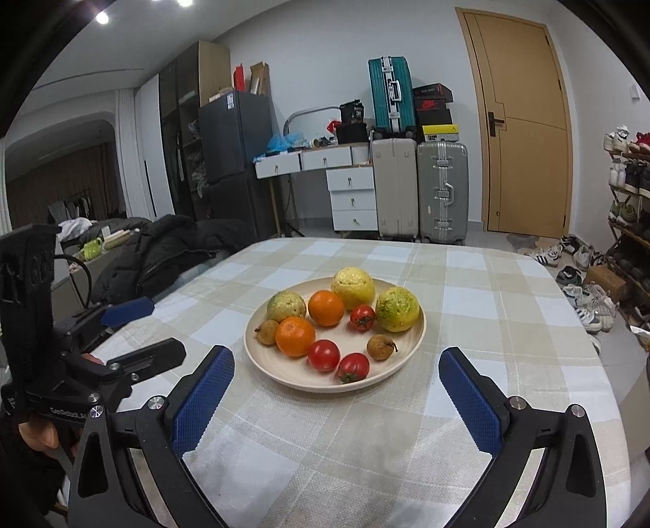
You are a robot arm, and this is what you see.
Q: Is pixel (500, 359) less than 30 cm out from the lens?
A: Yes.
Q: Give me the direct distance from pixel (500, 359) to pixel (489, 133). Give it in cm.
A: 211.4
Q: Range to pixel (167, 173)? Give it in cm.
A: 228.2
